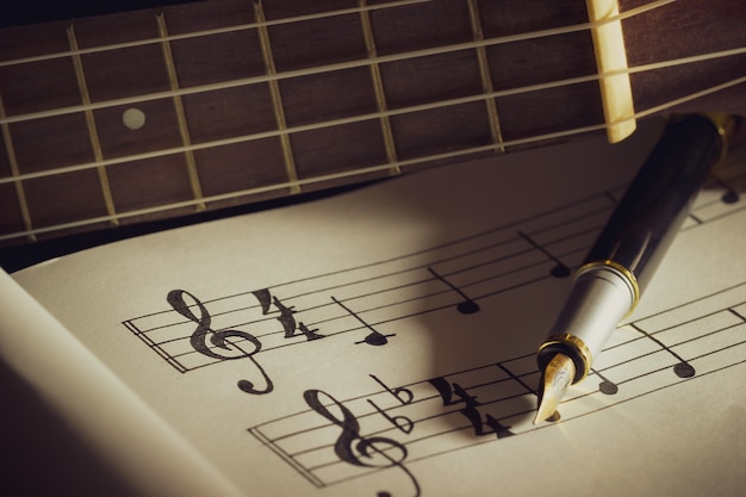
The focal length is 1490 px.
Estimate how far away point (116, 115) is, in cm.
33.1
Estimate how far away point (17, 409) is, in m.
0.279
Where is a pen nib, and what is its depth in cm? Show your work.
Location: (554, 385)
Edges: (538, 423), (565, 355)
Span in the image = sqrt((565 - 538)^2 + (423 - 355)^2) = 73 px
Physical span: about 1.5 cm
Depth = focal length * physical span / span in the image = 1490 * 1.5 / 73 = 30.6 cm
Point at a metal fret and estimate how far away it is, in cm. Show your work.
Location: (92, 125)
Edges: (68, 25), (113, 223)
Span in the image = sqrt((113 - 68)^2 + (223 - 25)^2) = 203 px
Physical span: about 4.5 cm
Depth = focal length * physical span / span in the image = 1490 * 4.5 / 203 = 33.0 cm
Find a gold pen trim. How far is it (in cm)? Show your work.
Location: (622, 273)
Edges: (591, 261), (640, 293)
Span in the image = sqrt((640 - 591)^2 + (293 - 261)^2) = 59 px
Physical span: about 1.3 cm
Depth = focal length * physical span / span in the image = 1490 * 1.3 / 59 = 32.8 cm
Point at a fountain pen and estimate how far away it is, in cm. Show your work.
Location: (629, 250)
Edges: (534, 422), (710, 115)
Span in the image = sqrt((710 - 534)^2 + (422 - 115)^2) = 354 px
Physical span: about 7.8 cm
Depth = focal length * physical span / span in the image = 1490 * 7.8 / 354 = 32.8 cm
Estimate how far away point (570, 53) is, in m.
0.332
